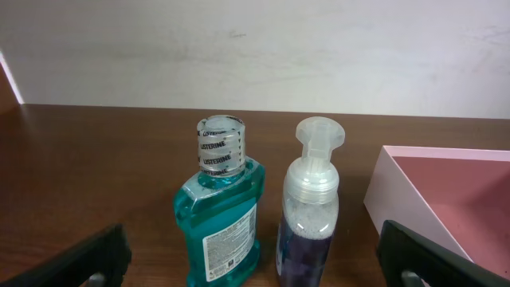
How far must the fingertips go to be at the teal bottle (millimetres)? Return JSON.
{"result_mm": 83}
